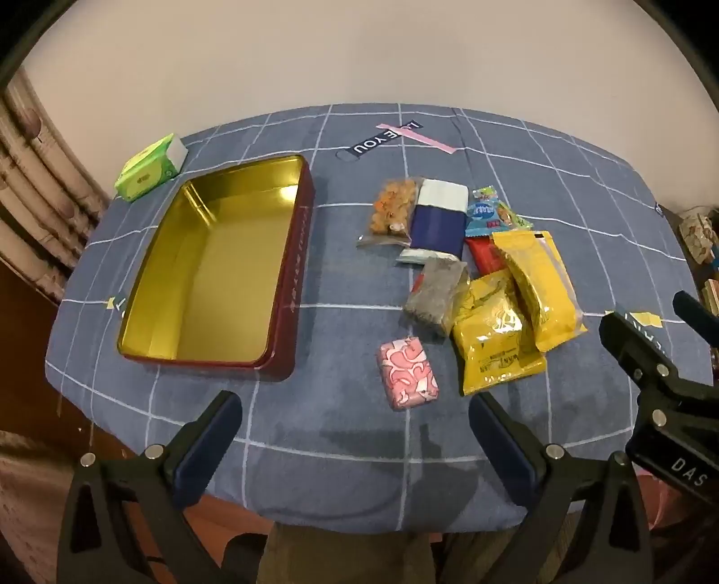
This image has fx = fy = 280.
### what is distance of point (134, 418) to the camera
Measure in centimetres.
20.7

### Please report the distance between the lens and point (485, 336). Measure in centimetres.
19.4

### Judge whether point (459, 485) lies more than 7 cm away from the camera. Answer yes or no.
yes

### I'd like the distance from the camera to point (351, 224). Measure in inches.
11.0

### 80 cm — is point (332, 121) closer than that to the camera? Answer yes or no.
yes

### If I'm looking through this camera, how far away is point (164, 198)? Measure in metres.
0.354

